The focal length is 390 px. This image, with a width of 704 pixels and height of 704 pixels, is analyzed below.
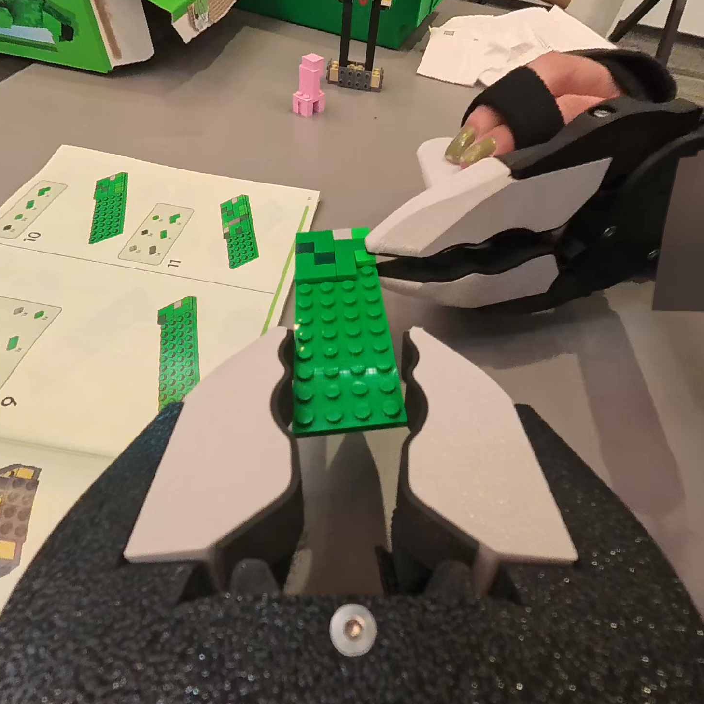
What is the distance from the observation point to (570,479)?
75mm

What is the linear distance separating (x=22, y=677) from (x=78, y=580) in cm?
1.2

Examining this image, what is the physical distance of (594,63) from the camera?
0.167 m

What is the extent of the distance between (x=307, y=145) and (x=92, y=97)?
0.178 meters

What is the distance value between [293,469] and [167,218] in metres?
0.221

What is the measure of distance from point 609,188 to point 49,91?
40.5cm

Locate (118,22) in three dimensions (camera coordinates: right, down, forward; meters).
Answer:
(-0.191, -0.267, 0.319)

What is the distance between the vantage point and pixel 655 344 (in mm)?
232

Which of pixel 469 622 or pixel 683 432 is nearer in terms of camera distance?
pixel 469 622

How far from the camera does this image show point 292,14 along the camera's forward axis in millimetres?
461

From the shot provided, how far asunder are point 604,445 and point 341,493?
0.130 meters

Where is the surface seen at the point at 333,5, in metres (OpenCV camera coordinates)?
(-0.022, -0.386, 0.442)

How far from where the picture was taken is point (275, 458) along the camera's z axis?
0.078m

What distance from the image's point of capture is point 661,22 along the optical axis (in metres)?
3.130

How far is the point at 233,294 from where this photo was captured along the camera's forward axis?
0.211 meters

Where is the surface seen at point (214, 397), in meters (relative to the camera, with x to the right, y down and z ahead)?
(-0.034, 0.011, 0.094)

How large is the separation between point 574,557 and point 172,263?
22.4 centimetres

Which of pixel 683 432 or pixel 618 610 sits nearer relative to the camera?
pixel 618 610

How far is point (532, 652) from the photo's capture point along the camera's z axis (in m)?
0.047

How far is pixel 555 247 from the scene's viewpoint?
18.5 cm
